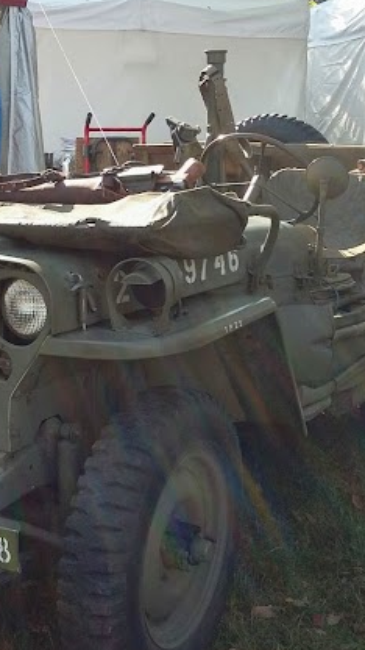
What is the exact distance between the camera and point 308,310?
3977 millimetres

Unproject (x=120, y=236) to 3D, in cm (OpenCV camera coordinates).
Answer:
(-17, -24, 268)

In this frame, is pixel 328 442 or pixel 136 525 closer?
pixel 136 525

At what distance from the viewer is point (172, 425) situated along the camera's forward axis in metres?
2.90

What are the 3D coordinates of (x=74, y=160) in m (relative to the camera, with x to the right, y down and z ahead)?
(-0.78, -1.18, 7.12)

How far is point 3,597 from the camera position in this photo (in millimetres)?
3456

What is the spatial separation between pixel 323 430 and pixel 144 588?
8.56 feet

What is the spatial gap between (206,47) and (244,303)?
33.0 ft

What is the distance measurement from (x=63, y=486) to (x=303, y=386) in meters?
1.31

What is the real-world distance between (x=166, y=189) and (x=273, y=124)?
3241 mm

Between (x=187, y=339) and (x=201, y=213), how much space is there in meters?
0.39

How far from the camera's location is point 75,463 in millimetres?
2856

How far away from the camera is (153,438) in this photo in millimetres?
2834

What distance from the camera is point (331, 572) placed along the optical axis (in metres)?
3.89

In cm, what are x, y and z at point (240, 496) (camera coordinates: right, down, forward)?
(19, 57, 341)

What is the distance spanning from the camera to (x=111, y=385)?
3.04m

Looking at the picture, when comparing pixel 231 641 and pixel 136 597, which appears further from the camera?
pixel 231 641

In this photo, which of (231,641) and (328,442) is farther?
(328,442)

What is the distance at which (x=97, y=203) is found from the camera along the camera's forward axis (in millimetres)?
3270

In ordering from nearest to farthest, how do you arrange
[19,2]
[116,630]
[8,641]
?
1. [116,630]
2. [8,641]
3. [19,2]

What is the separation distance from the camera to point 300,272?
4.06 metres

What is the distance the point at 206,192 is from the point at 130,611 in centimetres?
119

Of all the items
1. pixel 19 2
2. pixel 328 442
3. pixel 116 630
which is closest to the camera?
pixel 116 630
